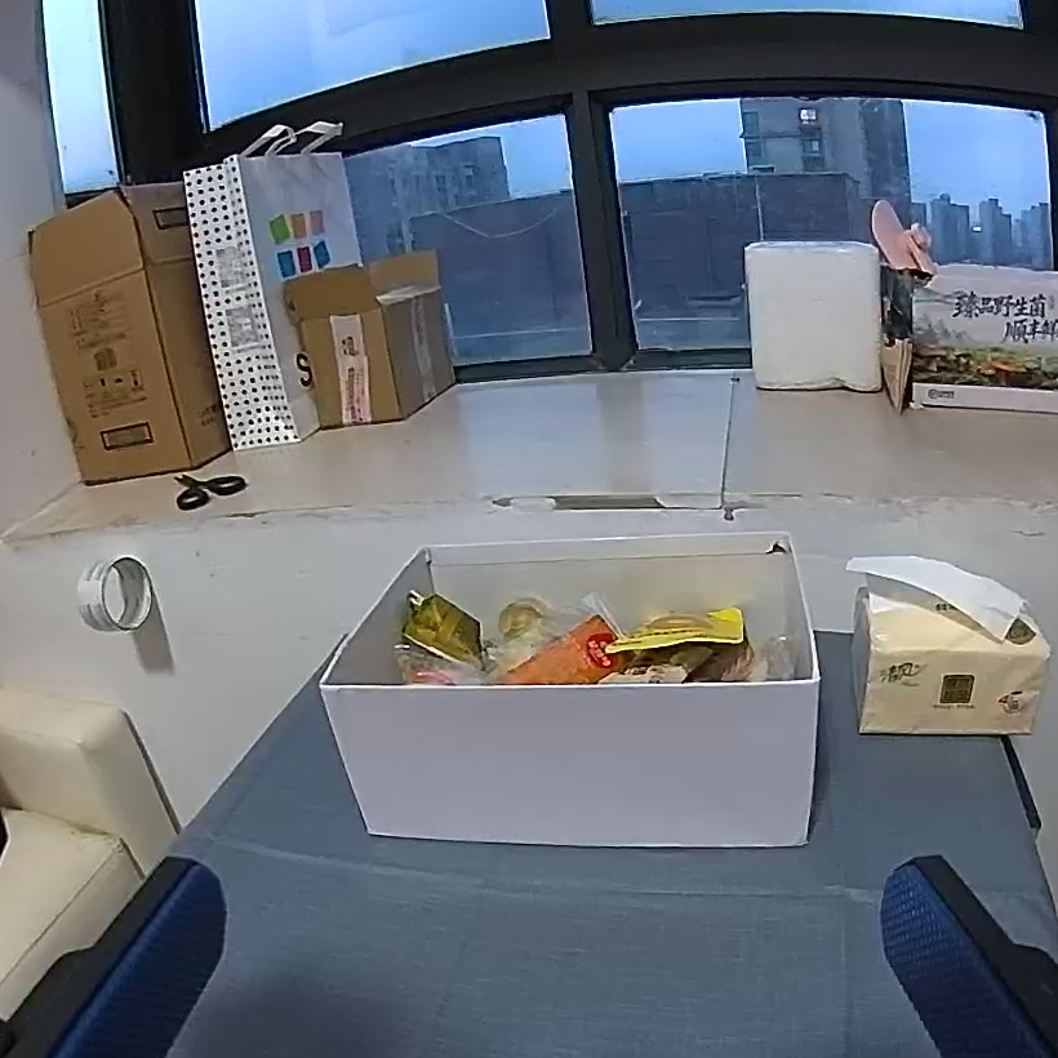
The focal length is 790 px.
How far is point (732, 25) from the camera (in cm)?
80.9
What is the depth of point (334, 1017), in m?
0.38
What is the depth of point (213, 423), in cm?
96.2
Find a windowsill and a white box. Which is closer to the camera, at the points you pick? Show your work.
Windowsill: pixel (670, 435), depth ≈ 78.9 cm
White box: pixel (527, 761), depth ≈ 44.6 cm
Comparison: 44.6 < 78.9
Answer: white box
